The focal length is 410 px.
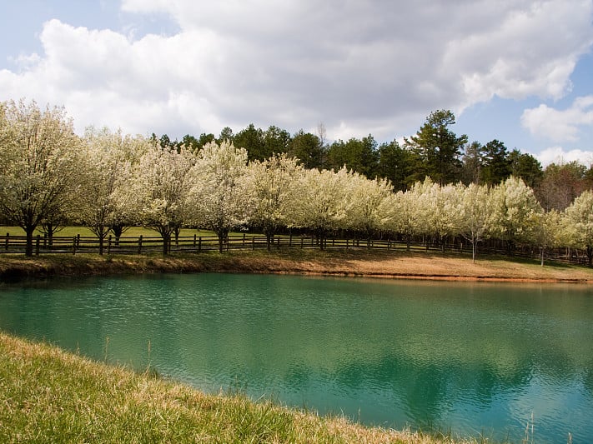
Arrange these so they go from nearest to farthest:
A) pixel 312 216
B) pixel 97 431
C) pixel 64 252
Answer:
pixel 97 431 < pixel 64 252 < pixel 312 216

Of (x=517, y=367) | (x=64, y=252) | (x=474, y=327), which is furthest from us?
(x=64, y=252)

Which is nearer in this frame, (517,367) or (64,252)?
(517,367)

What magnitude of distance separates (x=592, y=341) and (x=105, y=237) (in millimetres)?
39330

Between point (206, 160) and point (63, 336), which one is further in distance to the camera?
point (206, 160)

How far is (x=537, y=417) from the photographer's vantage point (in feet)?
43.2

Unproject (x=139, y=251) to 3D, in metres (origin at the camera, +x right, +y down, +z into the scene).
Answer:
(-15.89, 2.96, 40.72)

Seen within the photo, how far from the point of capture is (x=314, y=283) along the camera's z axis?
125 ft

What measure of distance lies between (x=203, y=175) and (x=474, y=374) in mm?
37974

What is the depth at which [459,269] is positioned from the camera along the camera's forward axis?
5277cm

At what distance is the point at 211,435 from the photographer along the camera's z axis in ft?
19.8

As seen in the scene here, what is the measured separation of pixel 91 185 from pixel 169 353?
26.8 m

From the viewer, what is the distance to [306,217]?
54673 mm

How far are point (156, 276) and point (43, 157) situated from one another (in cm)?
1334

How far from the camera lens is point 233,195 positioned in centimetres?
4846

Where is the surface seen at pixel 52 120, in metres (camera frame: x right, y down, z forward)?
(-20.54, -8.57, 33.73)

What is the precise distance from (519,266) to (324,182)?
3051cm

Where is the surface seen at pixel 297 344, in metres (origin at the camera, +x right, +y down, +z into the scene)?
(0.03, 5.48, 18.13)

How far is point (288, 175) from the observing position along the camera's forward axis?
174ft

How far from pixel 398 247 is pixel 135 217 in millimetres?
43642

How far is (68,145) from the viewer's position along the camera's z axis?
3411 centimetres

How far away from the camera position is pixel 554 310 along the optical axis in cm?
3175

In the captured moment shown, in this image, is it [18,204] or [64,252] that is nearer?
[18,204]
